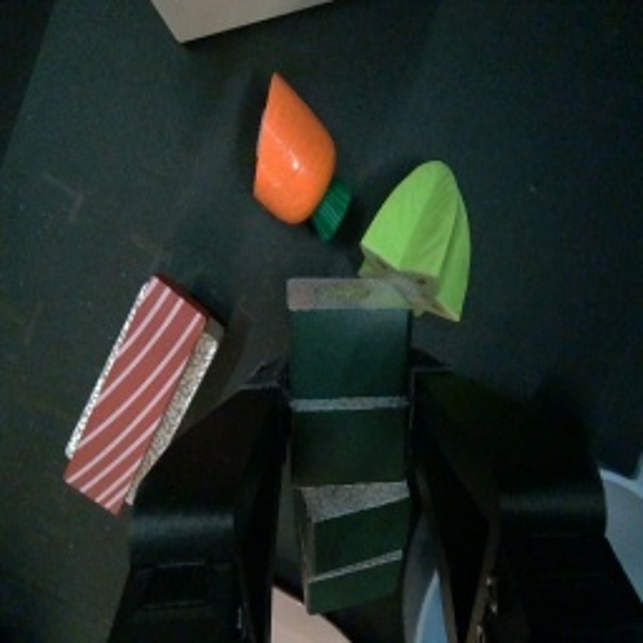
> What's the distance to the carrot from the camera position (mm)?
159
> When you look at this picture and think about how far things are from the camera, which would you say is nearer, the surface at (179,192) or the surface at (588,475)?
surface at (588,475)
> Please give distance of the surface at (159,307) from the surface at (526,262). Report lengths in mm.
180
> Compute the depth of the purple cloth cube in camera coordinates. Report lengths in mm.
not in frame
